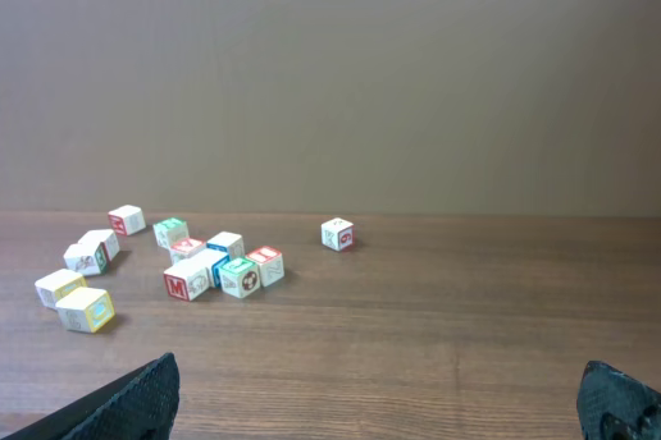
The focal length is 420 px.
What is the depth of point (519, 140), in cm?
59.3
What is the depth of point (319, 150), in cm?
60.3
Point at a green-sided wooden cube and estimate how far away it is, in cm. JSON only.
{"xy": [238, 270], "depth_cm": 42.9}
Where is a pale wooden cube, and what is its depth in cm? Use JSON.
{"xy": [85, 308], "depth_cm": 37.4}
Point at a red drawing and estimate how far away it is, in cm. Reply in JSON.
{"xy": [176, 285], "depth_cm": 42.8}
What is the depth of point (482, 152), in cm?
60.1
